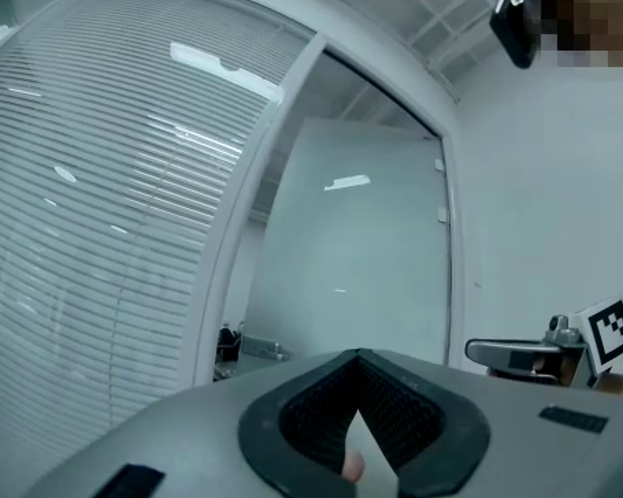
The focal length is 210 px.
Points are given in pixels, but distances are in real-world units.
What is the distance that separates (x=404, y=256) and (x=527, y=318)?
0.67 m

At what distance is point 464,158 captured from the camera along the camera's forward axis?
1.05 metres

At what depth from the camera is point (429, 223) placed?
2.672ft

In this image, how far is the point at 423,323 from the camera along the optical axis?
703 millimetres

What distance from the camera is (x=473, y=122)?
3.507ft

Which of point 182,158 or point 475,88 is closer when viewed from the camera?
point 182,158

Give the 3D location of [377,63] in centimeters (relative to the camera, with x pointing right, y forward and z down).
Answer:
(30.5, 84.6, -99.9)

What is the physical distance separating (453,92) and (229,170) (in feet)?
6.18

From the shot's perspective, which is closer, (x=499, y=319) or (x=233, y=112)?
(x=233, y=112)

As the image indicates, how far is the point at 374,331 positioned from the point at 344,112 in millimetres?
822

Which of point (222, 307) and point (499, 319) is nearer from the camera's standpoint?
point (222, 307)

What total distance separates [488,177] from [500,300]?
0.73 meters

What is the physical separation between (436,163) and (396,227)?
56.2 cm

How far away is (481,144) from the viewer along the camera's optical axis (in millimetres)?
987

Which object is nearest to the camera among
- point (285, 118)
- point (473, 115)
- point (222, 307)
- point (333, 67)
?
point (222, 307)

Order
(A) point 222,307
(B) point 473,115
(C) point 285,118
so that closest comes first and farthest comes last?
1. (A) point 222,307
2. (C) point 285,118
3. (B) point 473,115

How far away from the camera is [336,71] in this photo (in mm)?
745

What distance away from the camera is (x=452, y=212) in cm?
86.4

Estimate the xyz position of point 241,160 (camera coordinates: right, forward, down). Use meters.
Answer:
(-0.177, 0.491, -0.216)

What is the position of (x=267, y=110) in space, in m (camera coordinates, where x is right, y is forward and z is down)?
(-0.138, 0.540, -0.399)

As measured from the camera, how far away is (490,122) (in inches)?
37.03

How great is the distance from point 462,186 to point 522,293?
65.9 cm

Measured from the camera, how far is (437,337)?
2.356 feet
